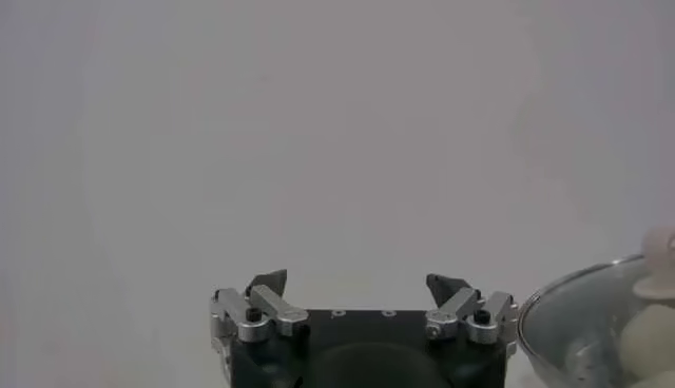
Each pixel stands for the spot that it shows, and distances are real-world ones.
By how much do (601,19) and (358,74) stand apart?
1.582 ft

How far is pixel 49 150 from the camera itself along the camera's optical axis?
500 mm

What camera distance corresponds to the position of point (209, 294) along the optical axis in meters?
0.52

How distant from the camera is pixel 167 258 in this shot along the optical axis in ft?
1.70

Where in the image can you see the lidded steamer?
[575, 315]

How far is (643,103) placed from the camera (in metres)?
0.66

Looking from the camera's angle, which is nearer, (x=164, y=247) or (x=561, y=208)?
(x=164, y=247)

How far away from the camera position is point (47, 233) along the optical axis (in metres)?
0.49

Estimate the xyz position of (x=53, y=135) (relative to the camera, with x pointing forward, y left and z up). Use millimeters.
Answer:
(502, 415, 94)

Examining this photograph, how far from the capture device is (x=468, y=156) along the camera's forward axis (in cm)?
60.1

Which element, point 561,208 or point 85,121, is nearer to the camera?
point 85,121

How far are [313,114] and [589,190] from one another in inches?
20.49

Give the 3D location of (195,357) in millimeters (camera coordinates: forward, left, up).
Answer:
(516, 212, -236)

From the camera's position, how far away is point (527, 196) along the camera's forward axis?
615mm

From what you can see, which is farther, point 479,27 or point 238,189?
point 479,27

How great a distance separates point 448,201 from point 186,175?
42.6 cm

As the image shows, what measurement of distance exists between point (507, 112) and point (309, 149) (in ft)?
1.19

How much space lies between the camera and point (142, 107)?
1.720ft
